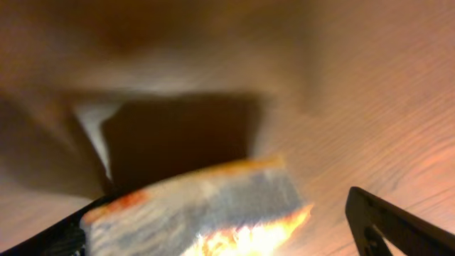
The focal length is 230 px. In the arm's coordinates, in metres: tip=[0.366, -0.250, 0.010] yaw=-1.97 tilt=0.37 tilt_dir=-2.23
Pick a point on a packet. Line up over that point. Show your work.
Packet: at (206, 206)
Spot straight below the gripper: (224, 211)
Error right in the picture ≈ -0.007 m
Error up in the picture ≈ 0.001 m
Picture right, in the arm's axes = (cos(yaw), sin(yaw)) = (cos(-1.97), sin(-1.97)) = (-0.389, -0.921)
Picture up, in the arm's axes = (-sin(yaw), cos(yaw)) = (0.921, -0.389)
Move = error right * picture right + error up * picture up = -0.007 * (-0.389, -0.921) + 0.001 * (0.921, -0.389) = (0.004, 0.006) m
New position = tip + move = (0.366, -0.250) + (0.004, 0.006) = (0.370, -0.244) m
Length of the move = sqrt(0.004^2 + 0.006^2) = 0.007 m
Lined up before the move (within 0.02 m)? 0.007 < 0.02, so yes
